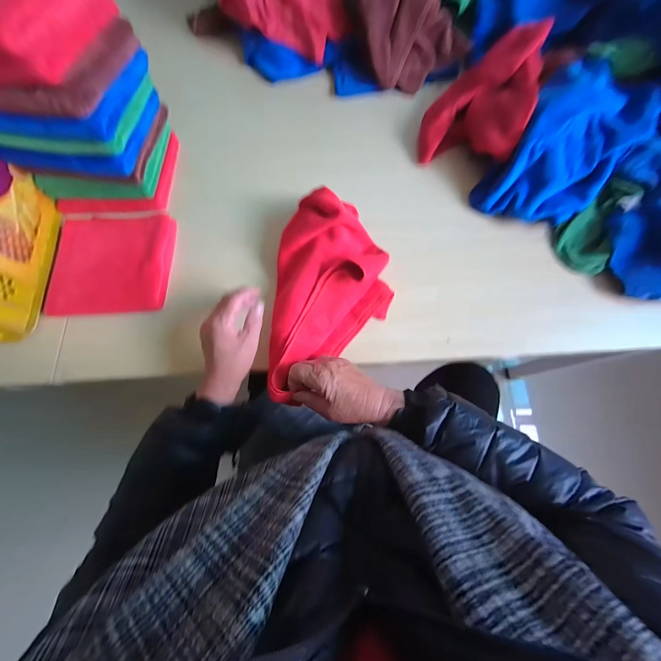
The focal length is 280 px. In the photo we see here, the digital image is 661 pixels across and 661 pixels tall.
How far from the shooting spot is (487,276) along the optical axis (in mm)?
552

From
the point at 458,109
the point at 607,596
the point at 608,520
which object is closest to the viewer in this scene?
the point at 607,596

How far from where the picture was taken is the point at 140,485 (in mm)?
312

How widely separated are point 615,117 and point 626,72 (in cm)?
9.7

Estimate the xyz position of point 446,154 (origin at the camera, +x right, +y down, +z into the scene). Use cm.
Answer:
(22.1, -33.4, 53.5)

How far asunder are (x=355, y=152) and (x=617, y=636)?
2.274ft

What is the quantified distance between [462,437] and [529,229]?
40.7 cm

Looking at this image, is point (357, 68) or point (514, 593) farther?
point (357, 68)

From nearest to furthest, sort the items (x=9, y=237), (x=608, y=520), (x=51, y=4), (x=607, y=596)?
(x=607, y=596) → (x=608, y=520) → (x=51, y=4) → (x=9, y=237)

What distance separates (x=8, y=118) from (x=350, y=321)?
51.4 cm

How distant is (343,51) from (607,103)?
49.7 centimetres

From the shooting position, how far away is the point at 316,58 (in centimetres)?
59.9

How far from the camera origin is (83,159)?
1.325 feet

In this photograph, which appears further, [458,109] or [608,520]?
[458,109]

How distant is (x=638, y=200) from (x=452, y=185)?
28.3 cm

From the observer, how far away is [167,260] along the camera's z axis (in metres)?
0.46

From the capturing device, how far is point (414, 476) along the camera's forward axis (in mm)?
203

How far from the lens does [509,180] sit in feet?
1.53

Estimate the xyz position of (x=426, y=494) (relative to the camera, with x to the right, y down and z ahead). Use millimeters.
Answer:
(64, 110, 188)

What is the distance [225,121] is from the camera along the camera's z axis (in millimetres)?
599

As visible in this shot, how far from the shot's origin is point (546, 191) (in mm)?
459

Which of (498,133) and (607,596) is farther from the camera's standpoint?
(498,133)

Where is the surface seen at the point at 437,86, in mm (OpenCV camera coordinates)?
(225, -514, 593)
